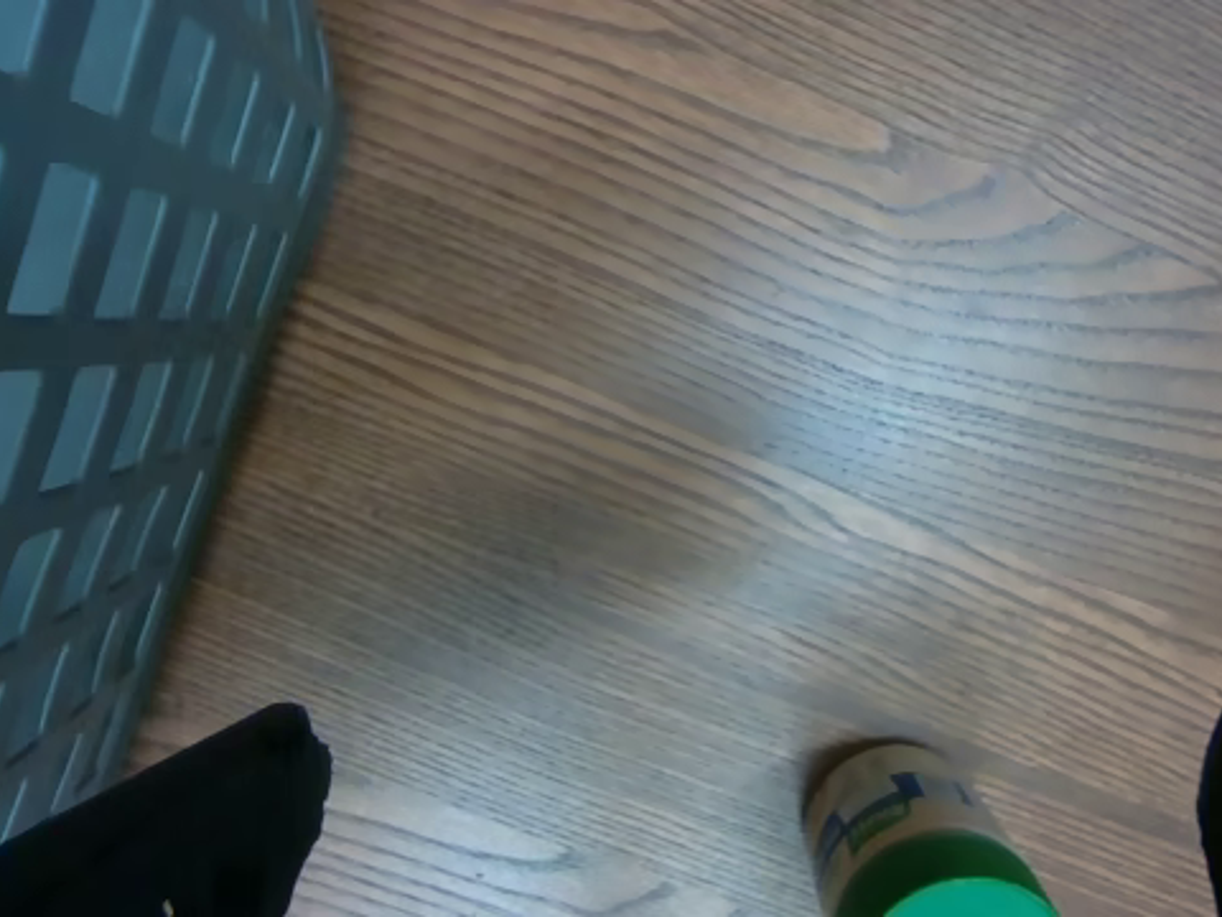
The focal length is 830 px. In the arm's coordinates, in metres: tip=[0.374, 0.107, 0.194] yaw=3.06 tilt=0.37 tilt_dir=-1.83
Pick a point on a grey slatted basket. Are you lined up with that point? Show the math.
Grey slatted basket: pixel (123, 123)
Going straight down, the gripper lands at: (683, 502)
Offset right in the picture ≈ -0.104 m
Offset up in the picture ≈ 0.088 m
Picture right, in the arm's axes = (cos(yaw), sin(yaw)) = (cos(3.06), sin(3.06)) = (-0.997, 0.082)
Picture up, in the arm's axes = (-sin(yaw), cos(yaw)) = (-0.082, -0.997)
Move = offset right × picture right + offset up × picture up = -0.104 × (-0.997, 0.082) + 0.088 × (-0.082, -0.997) = (0.096, -0.096) m
Target = tip + move = (0.374, 0.107) + (0.096, -0.096) = (0.470, 0.011) m
Length of the move = √(0.096² + (-0.096)²) = 0.136 m
Lined up (within 0.02 m)? 0.136 ≥ 0.02, so no
